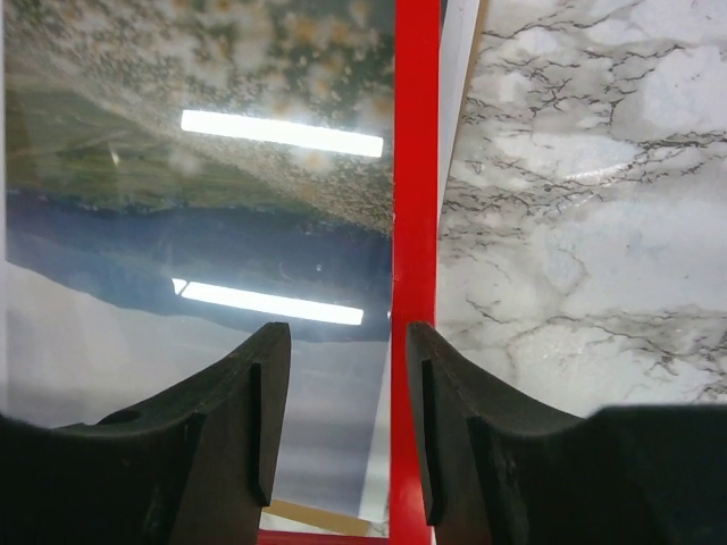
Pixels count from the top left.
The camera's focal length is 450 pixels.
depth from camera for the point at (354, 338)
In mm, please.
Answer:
The depth is 274 millimeters.
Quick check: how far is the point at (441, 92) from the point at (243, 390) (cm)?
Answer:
Best guess: 20.9 centimeters.
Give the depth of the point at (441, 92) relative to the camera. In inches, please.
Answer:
That's 9.7 inches.
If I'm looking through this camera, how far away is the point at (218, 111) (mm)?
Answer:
It's about 263 millimeters away.
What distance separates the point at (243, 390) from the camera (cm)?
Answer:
Roughly 9.3 centimeters from the viewpoint.
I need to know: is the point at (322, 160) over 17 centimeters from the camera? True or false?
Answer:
true
